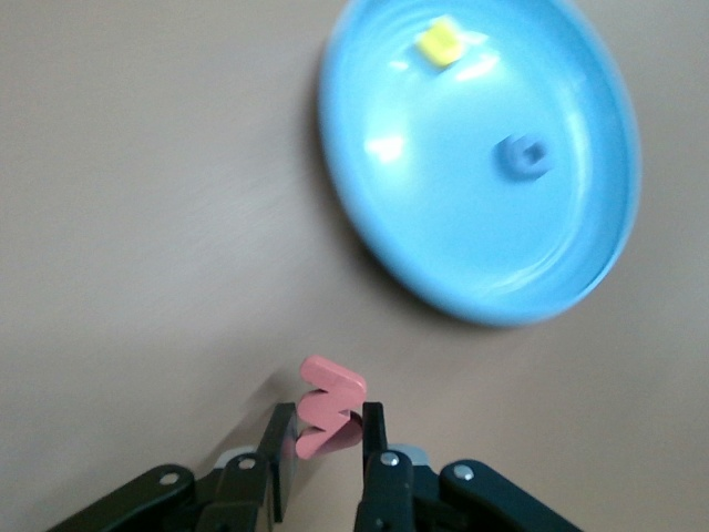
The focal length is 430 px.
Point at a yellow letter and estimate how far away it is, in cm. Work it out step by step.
Pixel: (440, 42)
Endpoints: (428, 29), (457, 58)
Span in pixels = sqrt((457 - 428)^2 + (58 - 29)^2) = 41 px
Actual span: about 2.2 cm
Distance = focal length * actual span / span in pixels = 430 * 2.2 / 41 = 23.1 cm
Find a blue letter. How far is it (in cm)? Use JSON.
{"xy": [523, 155], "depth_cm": 24.9}
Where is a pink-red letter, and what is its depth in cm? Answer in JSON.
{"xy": [330, 402], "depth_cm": 14.5}
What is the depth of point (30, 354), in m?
0.160
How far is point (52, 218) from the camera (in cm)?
16.8
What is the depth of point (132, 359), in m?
0.172
